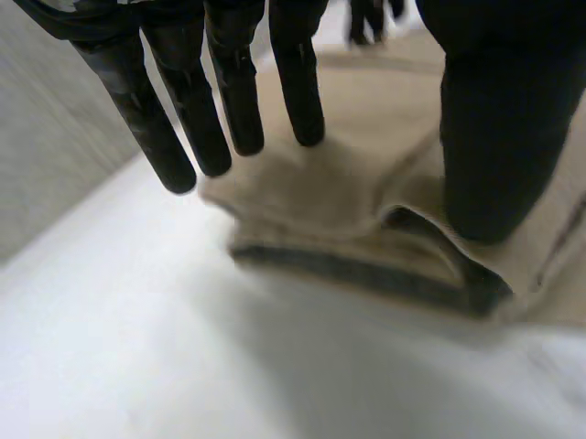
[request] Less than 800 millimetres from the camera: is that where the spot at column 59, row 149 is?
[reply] Yes.
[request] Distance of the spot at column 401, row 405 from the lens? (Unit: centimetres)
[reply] About 16.7 centimetres.
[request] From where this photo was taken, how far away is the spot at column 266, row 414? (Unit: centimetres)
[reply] About 18.2 centimetres.
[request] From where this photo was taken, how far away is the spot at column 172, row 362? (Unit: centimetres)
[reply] About 22.7 centimetres.
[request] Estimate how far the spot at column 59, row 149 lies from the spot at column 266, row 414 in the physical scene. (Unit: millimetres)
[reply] About 581 millimetres.
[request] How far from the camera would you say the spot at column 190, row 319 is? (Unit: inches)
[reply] About 9.9 inches.
